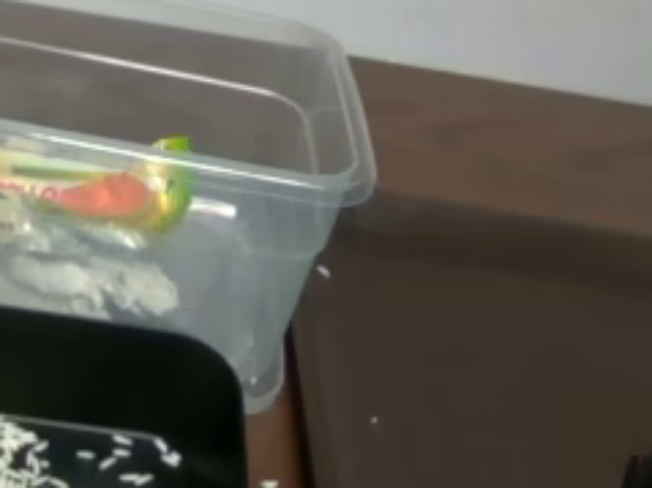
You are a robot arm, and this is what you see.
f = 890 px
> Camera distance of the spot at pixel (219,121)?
around 39.5 cm
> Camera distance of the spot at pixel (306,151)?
around 34.3 cm
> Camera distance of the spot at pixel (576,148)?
around 61.7 cm
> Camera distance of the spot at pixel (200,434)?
around 29.8 cm
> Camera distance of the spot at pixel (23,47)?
around 36.7 cm
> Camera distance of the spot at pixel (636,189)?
around 59.0 cm
